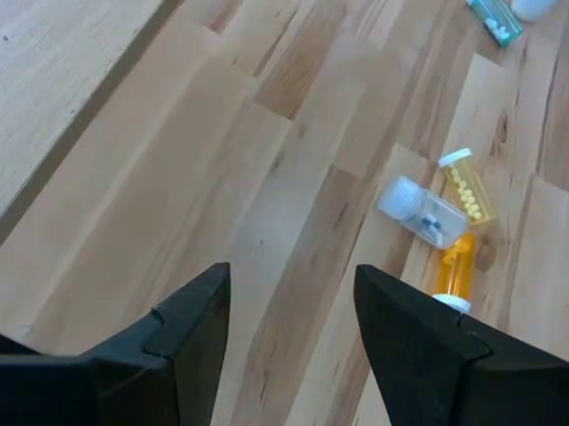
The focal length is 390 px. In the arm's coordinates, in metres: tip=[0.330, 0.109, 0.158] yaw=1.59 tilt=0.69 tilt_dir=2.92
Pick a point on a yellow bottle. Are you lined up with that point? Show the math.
Yellow bottle: pixel (465, 187)
Spot straight below the gripper: (234, 319)
Error right in the image ~ 0.196 m
Error up in the image ~ 0.110 m
Image right, in the arm's axes = (cos(yaw), sin(yaw)) = (cos(1.59), sin(1.59)) = (-0.019, 1.000)
Image up, in the arm's axes = (-sin(yaw), cos(yaw)) = (-1.000, -0.019)
Move = error right * image right + error up * image up = 0.196 * (-0.019, 1.000) + 0.110 * (-1.000, -0.019) = (-0.114, 0.194) m
Goal = tip + move = (0.330, 0.109) + (-0.114, 0.194) = (0.216, 0.303) m
Length of the move = sqrt((-0.114)**2 + 0.194**2) = 0.225 m
Lined up (within 0.02 m)? 0.225 >= 0.02, so no
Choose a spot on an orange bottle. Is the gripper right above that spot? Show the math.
Orange bottle: pixel (453, 271)
Spot straight below the gripper: (234, 319)
Error right in the image ~ 0.172 m
Error up in the image ~ 0.036 m
Image right, in the arm's axes = (cos(yaw), sin(yaw)) = (cos(1.59), sin(1.59)) = (-0.019, 1.000)
Image up, in the arm's axes = (-sin(yaw), cos(yaw)) = (-1.000, -0.019)
Move = error right * image right + error up * image up = 0.172 * (-0.019, 1.000) + 0.036 * (-1.000, -0.019) = (-0.039, 0.171) m
Goal = tip + move = (0.330, 0.109) + (-0.039, 0.171) = (0.291, 0.280) m
Length of the move = sqrt((-0.039)**2 + 0.171**2) = 0.175 m
Lined up (within 0.02 m)? 0.175 >= 0.02, so no
